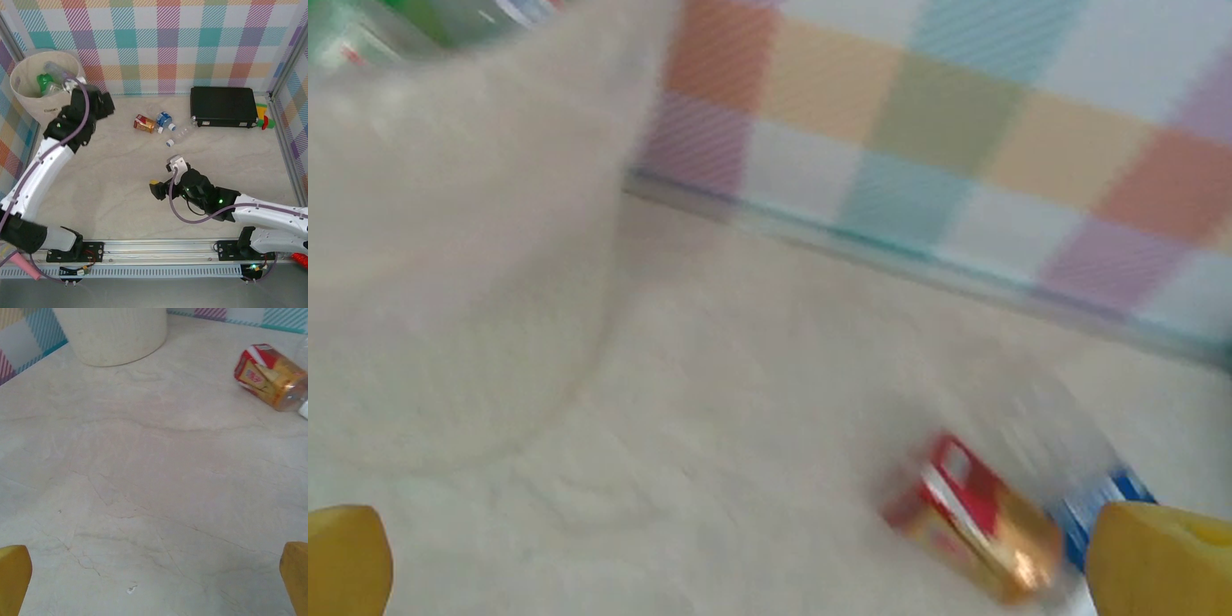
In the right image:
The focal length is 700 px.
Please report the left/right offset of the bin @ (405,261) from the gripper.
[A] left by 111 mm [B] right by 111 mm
[A]
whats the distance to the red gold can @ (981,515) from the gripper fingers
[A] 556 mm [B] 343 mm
[B]
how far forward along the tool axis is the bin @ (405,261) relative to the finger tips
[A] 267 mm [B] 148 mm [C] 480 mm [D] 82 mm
[B]
